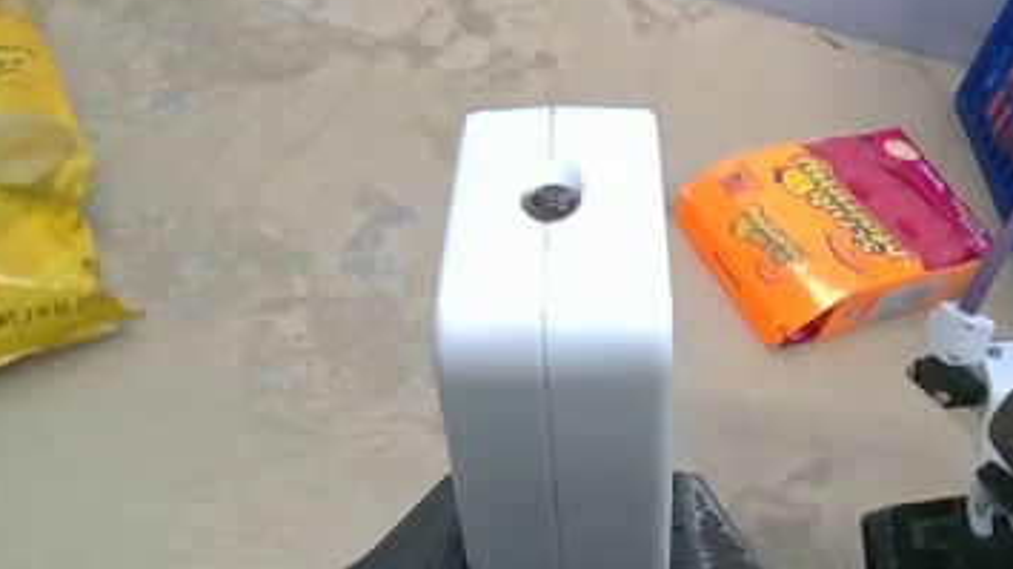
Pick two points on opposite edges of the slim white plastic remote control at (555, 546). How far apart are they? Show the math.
Actual span ≈ 1.9 cm
Edge pixels: (467, 546), (668, 546)
Apparent span = 668 - 467 = 201 px
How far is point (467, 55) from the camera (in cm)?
63.4
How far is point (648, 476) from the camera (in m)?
0.098
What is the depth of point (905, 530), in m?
0.397
